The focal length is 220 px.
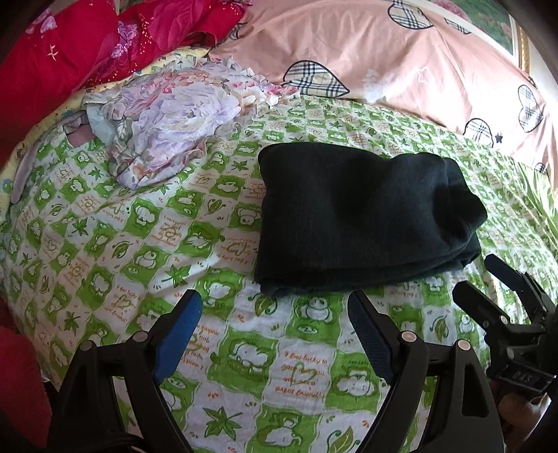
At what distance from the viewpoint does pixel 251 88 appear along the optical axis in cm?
40.6

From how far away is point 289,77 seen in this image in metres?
0.46

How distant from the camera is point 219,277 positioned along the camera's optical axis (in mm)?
173

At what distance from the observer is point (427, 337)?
0.431ft

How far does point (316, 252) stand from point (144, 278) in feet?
0.49

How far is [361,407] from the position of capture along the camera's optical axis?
9.9cm

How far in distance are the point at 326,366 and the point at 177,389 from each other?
0.342ft

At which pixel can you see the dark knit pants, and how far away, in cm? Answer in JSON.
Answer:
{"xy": [362, 216], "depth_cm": 15.6}

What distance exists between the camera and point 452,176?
0.557 feet

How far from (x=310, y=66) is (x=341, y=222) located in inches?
19.51

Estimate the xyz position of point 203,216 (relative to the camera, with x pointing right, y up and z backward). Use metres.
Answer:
(-0.077, 0.019, -0.225)

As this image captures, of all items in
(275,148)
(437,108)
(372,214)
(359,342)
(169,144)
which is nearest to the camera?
(359,342)

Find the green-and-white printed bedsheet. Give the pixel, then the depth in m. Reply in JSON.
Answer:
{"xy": [104, 244], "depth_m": 0.184}

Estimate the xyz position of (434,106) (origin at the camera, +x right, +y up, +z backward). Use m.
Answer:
(0.434, 0.347, -0.380)

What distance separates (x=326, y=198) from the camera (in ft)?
0.54

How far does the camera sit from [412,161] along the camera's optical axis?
0.572 ft

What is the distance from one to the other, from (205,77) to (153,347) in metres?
0.48

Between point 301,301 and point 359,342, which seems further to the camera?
point 301,301

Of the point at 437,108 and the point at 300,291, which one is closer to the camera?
the point at 300,291
